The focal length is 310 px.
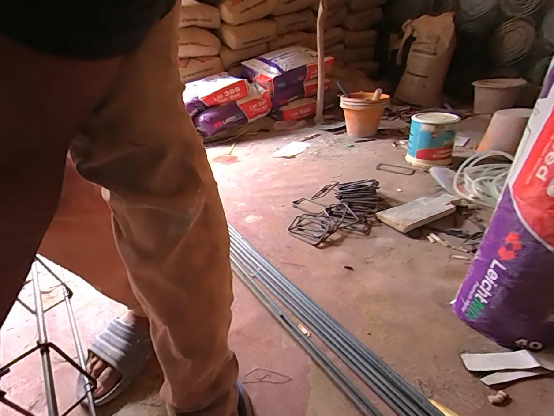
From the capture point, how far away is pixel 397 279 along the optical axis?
719 mm

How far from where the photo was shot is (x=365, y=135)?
5.977 ft

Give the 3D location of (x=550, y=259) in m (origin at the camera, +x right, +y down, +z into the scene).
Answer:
(0.390, 0.074, 0.439)

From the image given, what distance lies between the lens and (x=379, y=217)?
96.5 centimetres

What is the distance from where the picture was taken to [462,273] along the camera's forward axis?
0.714m

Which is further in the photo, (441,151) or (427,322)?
(441,151)

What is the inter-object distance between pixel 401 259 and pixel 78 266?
69.2cm

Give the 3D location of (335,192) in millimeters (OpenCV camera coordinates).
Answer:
(211, -56, 1102)

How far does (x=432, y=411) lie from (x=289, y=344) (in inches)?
9.62

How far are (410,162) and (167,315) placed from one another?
135.4 cm

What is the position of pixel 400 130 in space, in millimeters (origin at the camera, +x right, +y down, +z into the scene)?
(836, -528, 2086)

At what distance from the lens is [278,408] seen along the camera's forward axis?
475mm

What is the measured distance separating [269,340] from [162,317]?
322 millimetres

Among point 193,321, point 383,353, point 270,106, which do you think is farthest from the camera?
point 270,106

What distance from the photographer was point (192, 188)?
273 millimetres

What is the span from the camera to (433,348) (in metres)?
0.552

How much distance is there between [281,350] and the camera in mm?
570

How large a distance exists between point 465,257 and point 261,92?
1.658 m

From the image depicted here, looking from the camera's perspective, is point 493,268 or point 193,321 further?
point 493,268

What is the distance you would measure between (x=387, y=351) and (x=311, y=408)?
173mm

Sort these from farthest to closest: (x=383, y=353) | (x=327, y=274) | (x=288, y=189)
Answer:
(x=288, y=189) → (x=327, y=274) → (x=383, y=353)

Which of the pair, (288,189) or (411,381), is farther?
(288,189)

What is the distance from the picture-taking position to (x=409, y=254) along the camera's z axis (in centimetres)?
79.6
